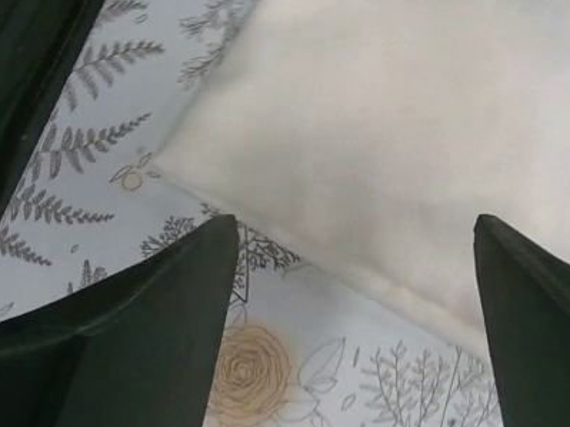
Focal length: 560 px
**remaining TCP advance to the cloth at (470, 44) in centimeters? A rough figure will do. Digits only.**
14

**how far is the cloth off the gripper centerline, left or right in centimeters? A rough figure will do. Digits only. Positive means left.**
-5

